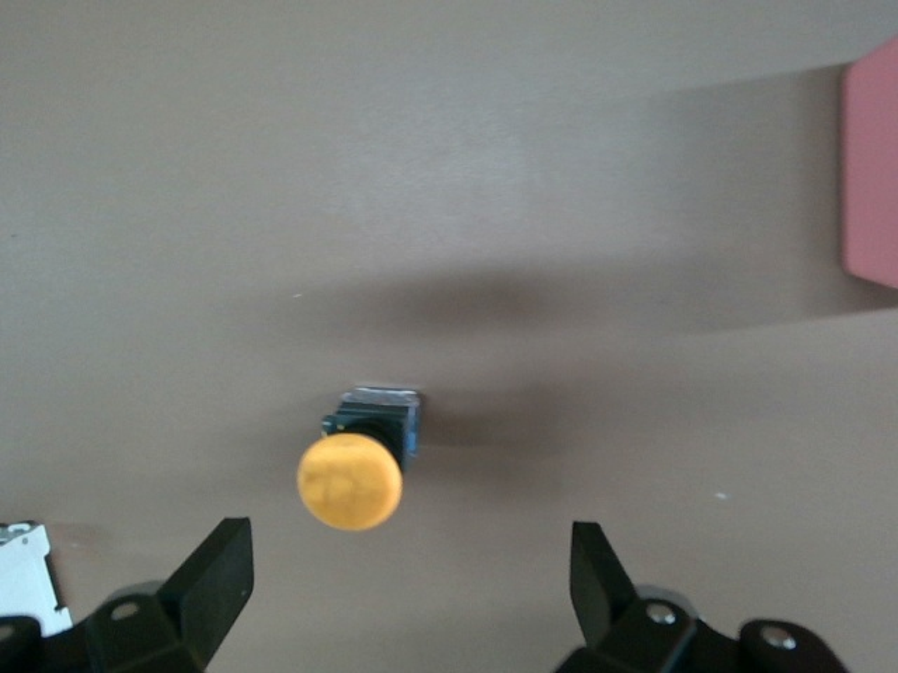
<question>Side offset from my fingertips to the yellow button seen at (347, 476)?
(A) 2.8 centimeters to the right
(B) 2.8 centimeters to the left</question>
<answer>B</answer>
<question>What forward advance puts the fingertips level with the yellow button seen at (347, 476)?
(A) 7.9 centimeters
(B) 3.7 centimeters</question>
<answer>B</answer>
